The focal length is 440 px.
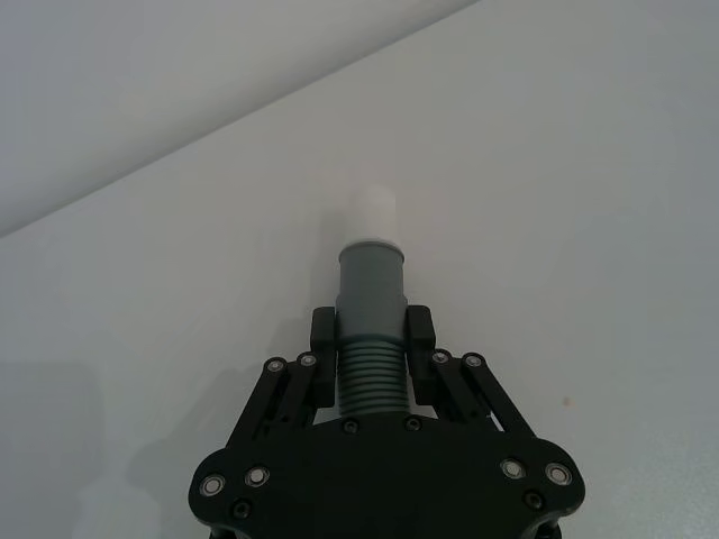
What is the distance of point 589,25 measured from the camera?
0.287 m

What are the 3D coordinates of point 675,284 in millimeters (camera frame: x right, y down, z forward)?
(140, 6, 193)

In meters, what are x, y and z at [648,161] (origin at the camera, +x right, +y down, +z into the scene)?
(0.151, -0.058, 0.228)

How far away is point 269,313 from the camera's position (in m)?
0.223

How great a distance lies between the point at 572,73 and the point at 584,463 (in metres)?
0.221

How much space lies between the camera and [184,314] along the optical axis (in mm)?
231

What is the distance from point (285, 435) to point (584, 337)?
138mm

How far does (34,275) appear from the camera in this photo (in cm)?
25.6

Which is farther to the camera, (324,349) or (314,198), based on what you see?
(314,198)

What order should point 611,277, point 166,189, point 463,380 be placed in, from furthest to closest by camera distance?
1. point 166,189
2. point 611,277
3. point 463,380

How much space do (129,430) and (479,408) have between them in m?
0.164

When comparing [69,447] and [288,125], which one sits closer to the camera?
[69,447]

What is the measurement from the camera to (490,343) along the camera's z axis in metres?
0.191

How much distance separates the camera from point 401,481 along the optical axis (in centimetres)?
9.6

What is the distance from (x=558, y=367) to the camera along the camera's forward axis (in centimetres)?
18.2

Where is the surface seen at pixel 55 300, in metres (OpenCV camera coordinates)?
(-0.170, 0.016, 0.246)

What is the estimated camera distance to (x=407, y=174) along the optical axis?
24.9 cm

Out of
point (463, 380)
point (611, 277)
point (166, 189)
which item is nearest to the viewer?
point (463, 380)

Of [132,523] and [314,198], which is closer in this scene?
[132,523]

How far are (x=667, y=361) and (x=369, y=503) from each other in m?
0.151

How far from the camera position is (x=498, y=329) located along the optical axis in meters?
0.194

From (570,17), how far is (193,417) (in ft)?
1.094

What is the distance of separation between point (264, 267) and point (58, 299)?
0.394 ft
